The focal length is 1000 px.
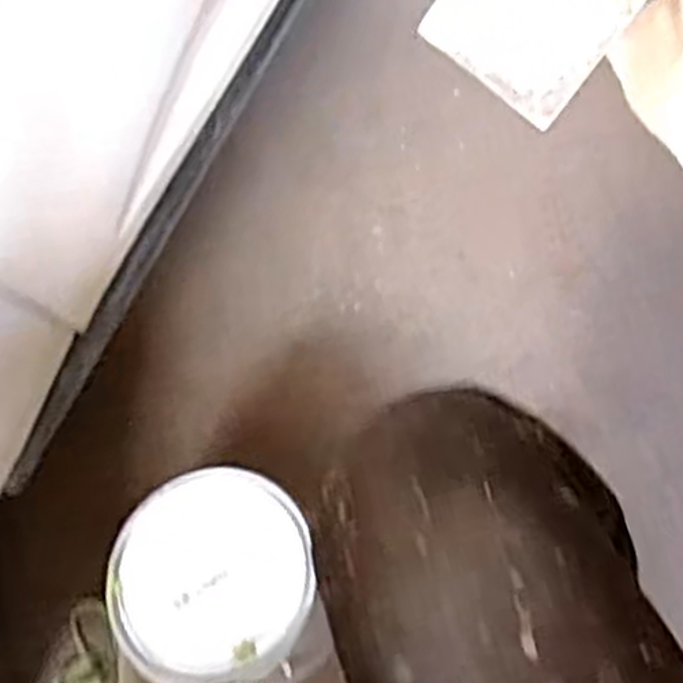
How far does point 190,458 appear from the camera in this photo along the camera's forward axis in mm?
968

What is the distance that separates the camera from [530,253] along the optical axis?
38.29 inches

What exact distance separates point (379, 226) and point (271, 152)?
0.450 feet

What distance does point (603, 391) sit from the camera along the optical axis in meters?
0.898

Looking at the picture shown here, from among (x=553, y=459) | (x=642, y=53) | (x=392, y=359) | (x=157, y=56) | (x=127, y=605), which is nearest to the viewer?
(x=642, y=53)

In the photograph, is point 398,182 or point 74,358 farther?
point 398,182

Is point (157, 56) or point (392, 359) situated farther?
point (392, 359)

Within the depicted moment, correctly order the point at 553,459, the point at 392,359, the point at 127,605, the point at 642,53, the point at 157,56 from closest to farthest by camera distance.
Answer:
the point at 642,53
the point at 553,459
the point at 157,56
the point at 127,605
the point at 392,359

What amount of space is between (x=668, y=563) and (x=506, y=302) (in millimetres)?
277

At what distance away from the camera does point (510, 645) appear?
39.8cm

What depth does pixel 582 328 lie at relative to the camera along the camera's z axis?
0.929 meters

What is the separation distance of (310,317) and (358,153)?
0.179m

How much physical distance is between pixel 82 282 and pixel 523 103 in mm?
391

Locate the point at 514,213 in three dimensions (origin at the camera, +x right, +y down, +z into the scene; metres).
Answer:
(0.173, -0.128, 0.980)

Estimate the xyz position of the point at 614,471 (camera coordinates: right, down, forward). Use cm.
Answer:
(24.1, 11.5, 87.6)

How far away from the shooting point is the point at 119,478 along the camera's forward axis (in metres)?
0.957

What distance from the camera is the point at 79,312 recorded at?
739 millimetres

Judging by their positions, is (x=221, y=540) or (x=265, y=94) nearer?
(x=221, y=540)

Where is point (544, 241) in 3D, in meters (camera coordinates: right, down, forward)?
(0.201, -0.100, 0.973)

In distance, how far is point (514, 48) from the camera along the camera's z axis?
0.436 m

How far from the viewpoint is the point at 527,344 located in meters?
0.927

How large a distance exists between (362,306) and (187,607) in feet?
1.139

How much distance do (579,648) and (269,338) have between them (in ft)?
2.078
